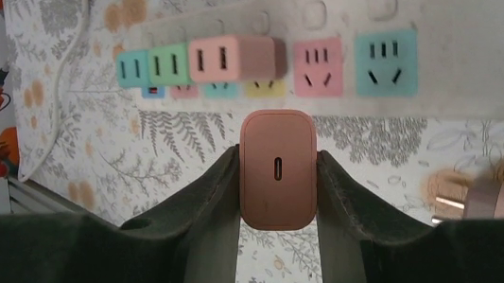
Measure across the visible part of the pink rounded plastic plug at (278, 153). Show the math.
Real size ≈ 4.4 cm
Endpoints: (278, 110), (278, 230)
Apparent size = 230 - 110 = 120 px
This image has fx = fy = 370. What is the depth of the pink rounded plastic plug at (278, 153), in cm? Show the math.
Distance = focal length * real size / apparent size = 370 * 4.4 / 120 = 13.6 cm
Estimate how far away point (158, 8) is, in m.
0.353
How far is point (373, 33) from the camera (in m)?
0.198
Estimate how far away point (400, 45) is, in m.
0.190
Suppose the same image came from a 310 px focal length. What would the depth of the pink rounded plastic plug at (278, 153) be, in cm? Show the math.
Distance = focal length * real size / apparent size = 310 * 4.4 / 120 = 11.4 cm
